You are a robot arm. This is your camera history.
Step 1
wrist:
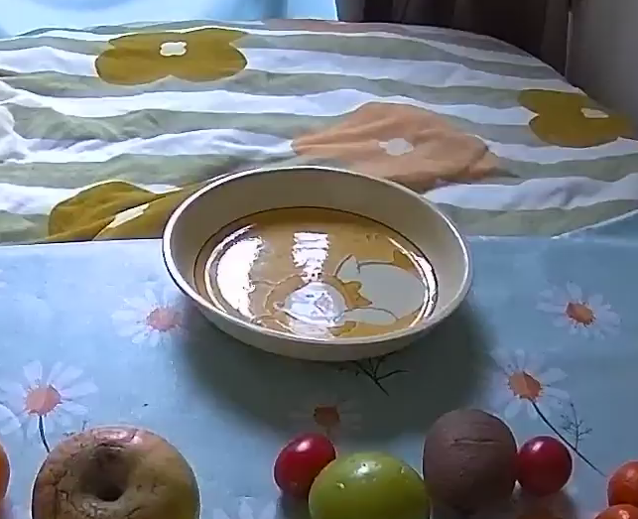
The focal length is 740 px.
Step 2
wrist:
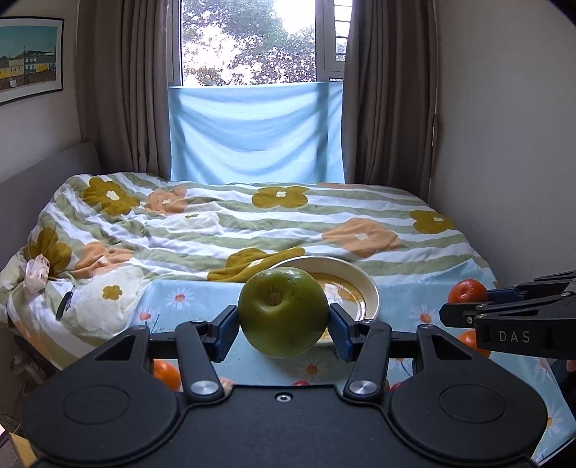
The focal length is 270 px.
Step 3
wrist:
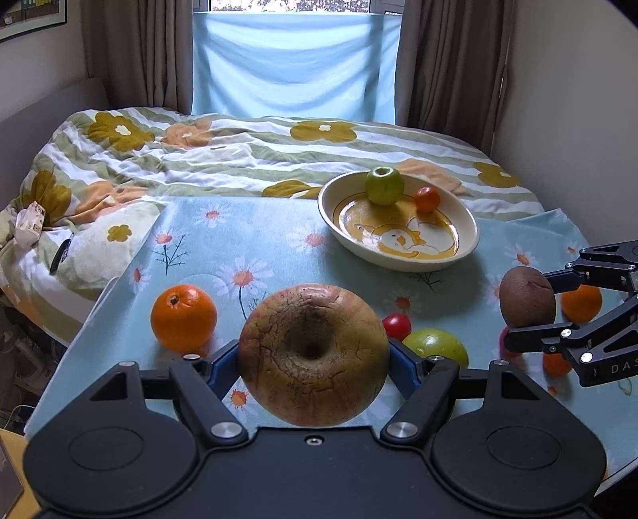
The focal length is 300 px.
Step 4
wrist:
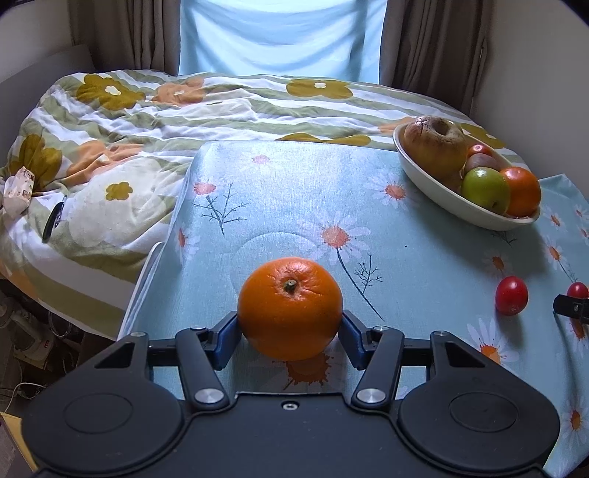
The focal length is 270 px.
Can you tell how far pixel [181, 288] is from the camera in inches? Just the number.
7.0
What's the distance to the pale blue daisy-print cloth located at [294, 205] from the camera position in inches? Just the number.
9.4
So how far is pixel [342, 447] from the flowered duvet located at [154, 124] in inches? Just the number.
39.0
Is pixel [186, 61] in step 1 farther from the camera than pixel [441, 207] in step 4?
yep
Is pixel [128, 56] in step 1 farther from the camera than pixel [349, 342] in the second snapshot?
yep
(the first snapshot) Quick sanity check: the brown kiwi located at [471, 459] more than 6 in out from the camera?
yep
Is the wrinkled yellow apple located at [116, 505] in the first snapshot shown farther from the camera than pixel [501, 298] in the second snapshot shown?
yep
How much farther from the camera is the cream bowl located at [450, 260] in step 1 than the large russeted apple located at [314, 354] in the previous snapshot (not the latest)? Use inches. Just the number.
15.1
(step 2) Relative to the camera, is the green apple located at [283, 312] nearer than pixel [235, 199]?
yep
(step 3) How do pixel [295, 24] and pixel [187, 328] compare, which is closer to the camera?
pixel [187, 328]
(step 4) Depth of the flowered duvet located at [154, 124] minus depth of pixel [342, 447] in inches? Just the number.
28.6
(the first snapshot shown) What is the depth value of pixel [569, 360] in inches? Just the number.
18.3
